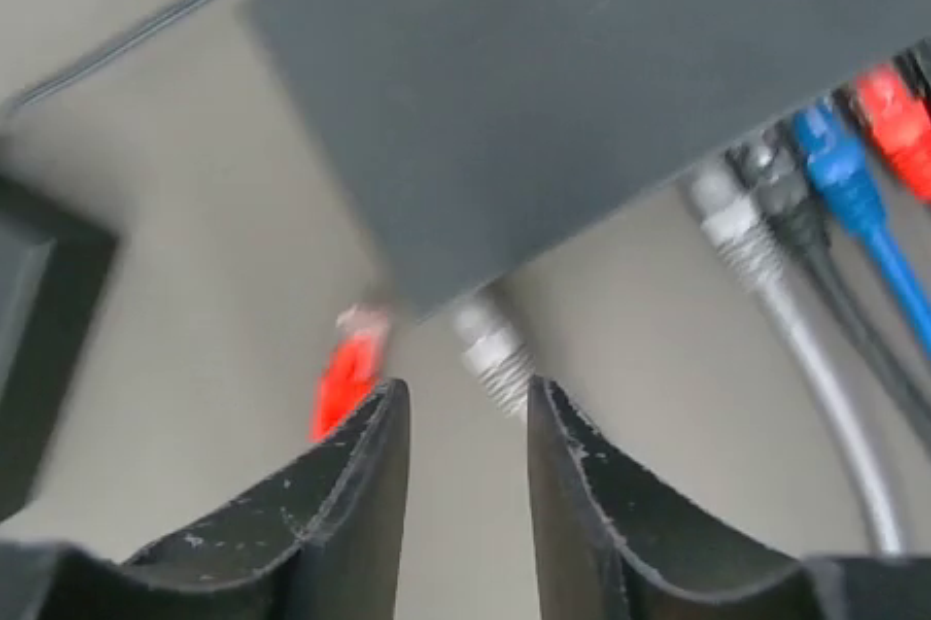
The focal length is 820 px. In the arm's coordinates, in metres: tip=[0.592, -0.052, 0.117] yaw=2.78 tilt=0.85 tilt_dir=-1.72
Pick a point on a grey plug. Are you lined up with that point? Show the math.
Grey plug: pixel (491, 347)
Spot straight below the gripper: (543, 339)
Gap right in the picture ≈ -0.012 m
Gap up in the picture ≈ -0.001 m
Picture right, in the arm's axes = (cos(yaw), sin(yaw)) = (cos(2.78), sin(2.78)) = (-0.935, 0.354)
Picture up, in the arm's axes = (-sin(yaw), cos(yaw)) = (-0.354, -0.935)
Move = gap right * picture right + gap up * picture up = -0.012 * (-0.935, 0.354) + (-0.001) * (-0.354, -0.935) = (0.012, -0.003) m
Target = tip + move = (0.592, -0.052) + (0.012, -0.003) = (0.604, -0.055) m
Length of the move = sqrt(0.012^2 + (-0.003)^2) = 0.012 m
Lined up (within 0.02 m)? 0.012 < 0.02, so yes
